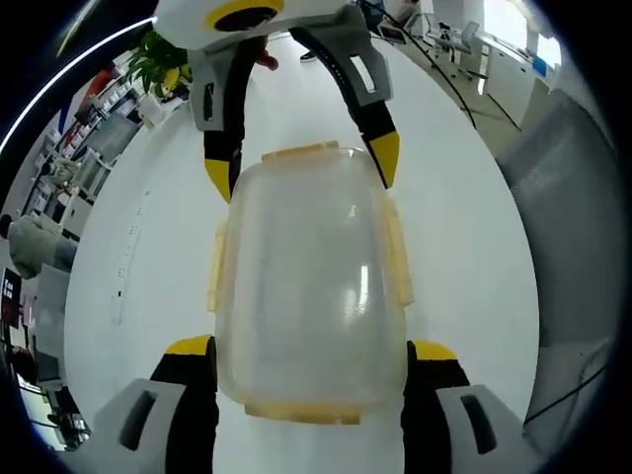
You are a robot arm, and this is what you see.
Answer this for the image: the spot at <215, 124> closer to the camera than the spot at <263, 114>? yep
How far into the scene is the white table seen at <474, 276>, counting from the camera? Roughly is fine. 0.15 m
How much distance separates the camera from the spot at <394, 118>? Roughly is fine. 0.25 m
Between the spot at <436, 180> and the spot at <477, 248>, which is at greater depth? the spot at <436, 180>
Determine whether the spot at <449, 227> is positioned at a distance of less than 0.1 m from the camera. nope
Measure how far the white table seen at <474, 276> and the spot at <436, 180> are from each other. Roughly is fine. 0.11 m
